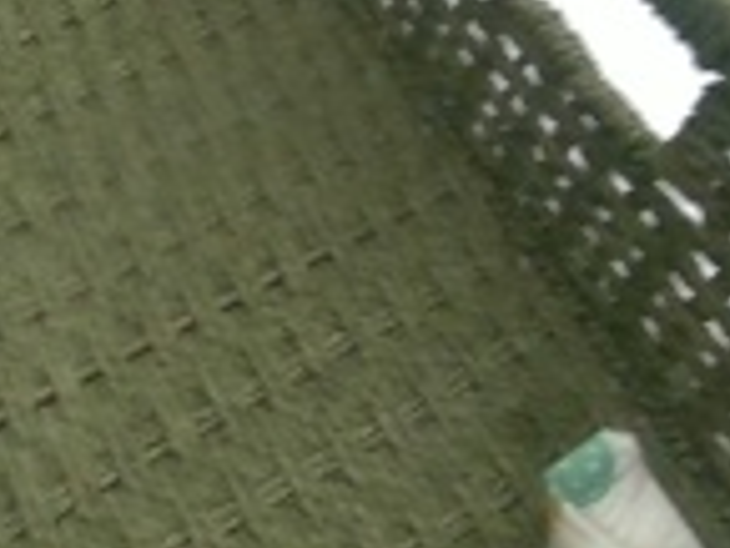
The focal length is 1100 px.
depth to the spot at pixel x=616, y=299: 26.1 cm.
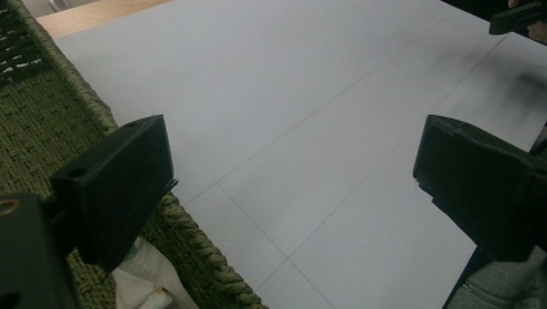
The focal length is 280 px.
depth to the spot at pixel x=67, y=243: 6.1 cm.
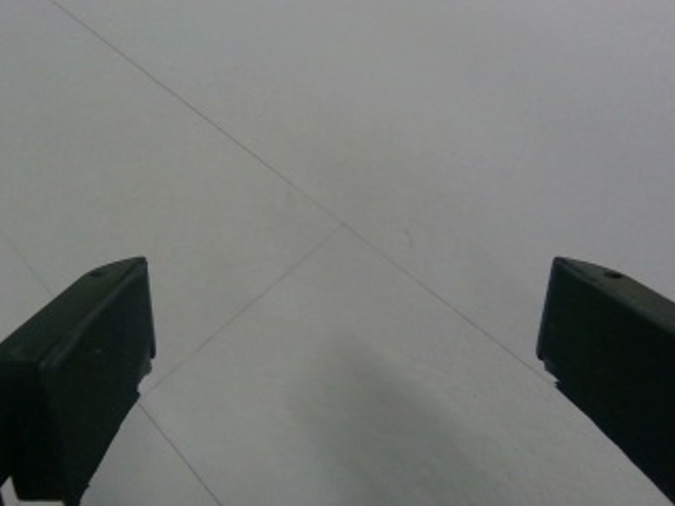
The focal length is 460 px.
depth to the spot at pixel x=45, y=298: 14.9 cm.
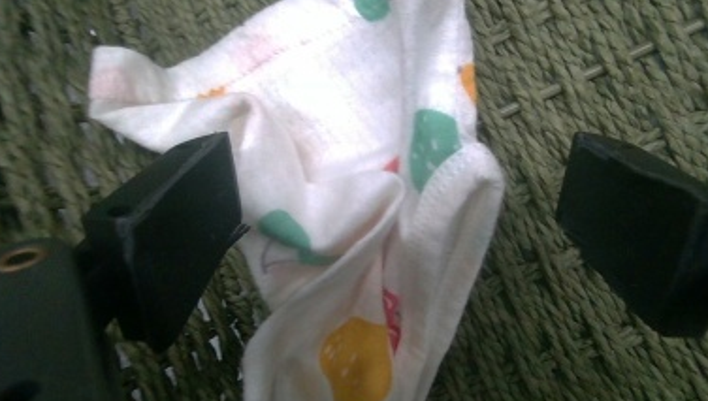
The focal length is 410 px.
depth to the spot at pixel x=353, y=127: 12.4 cm.
